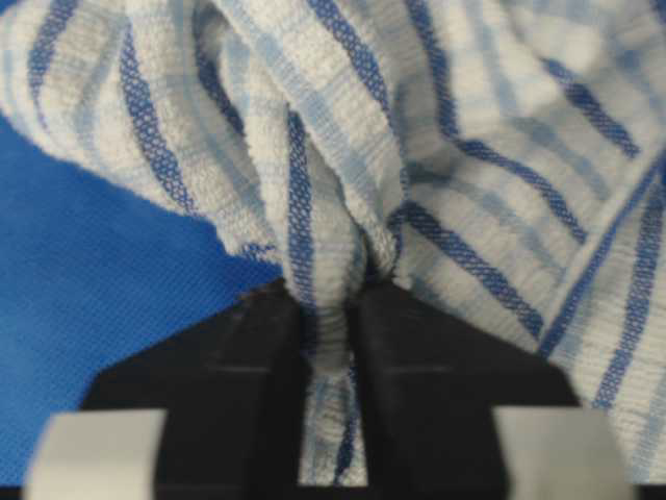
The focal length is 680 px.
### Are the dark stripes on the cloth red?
No, they are blue

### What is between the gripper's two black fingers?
Part of the striped cloth

### Would the towel near (449, 125) be more than 0.2m from the camera in this shot? (Y/N)
N

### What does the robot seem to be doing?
Gripping or picking up a cloth

